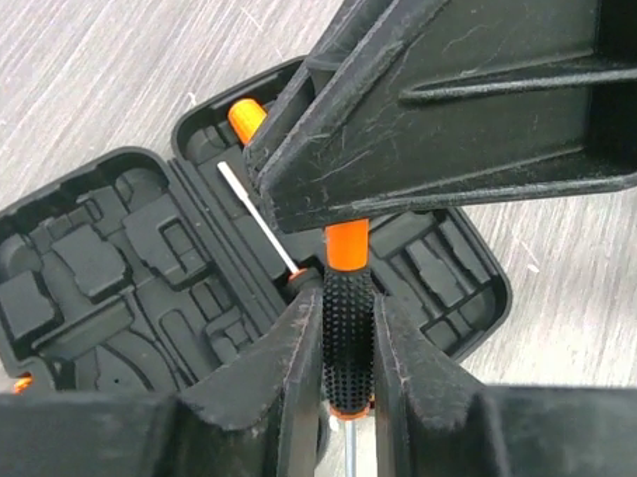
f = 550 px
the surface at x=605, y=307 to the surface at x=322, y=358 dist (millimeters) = 335
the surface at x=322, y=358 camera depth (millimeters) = 137
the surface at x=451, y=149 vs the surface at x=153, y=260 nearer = surface at x=451, y=149
